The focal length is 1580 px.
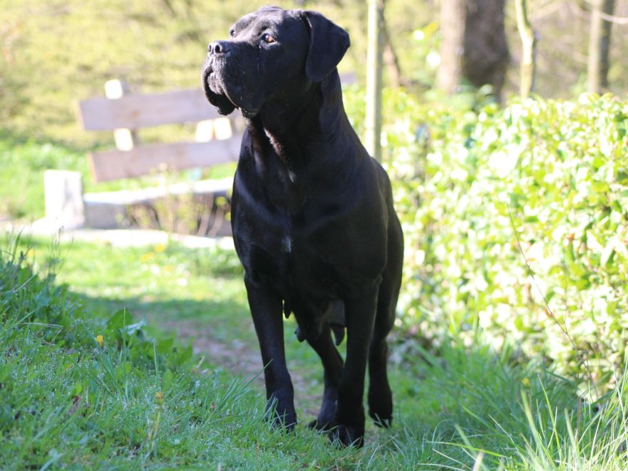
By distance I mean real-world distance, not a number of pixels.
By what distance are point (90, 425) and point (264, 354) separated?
84.3 inches

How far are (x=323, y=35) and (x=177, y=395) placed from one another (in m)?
1.82

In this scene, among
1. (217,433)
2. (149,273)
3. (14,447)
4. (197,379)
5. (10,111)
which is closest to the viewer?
(14,447)

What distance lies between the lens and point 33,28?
107 ft

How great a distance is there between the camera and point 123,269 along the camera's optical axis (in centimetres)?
1702

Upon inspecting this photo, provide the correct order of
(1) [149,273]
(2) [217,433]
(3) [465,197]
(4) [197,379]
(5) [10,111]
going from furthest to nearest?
(5) [10,111] > (1) [149,273] > (3) [465,197] > (4) [197,379] > (2) [217,433]

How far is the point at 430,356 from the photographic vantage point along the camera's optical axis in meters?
10.2

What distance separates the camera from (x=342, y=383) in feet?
24.4

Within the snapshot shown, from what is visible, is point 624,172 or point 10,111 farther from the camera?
point 10,111

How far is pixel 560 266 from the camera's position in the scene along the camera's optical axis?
859 cm

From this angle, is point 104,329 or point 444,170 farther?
point 444,170

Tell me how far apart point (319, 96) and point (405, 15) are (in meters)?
29.4

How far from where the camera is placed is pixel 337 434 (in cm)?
744

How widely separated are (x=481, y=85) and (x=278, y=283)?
9.81 meters

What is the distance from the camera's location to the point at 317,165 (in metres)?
6.85

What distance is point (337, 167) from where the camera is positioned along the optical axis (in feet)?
22.6

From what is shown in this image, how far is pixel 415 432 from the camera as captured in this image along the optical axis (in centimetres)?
749

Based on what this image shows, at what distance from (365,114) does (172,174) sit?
340 inches

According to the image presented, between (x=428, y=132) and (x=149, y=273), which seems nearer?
(x=428, y=132)

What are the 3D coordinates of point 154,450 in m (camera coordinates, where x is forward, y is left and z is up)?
(5.07, 0.51, -0.69)

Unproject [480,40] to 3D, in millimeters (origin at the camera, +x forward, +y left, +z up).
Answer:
(16232, -1716, 2006)

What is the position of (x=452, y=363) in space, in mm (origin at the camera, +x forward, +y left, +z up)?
(9434, -828, -766)

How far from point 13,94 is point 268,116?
2400cm
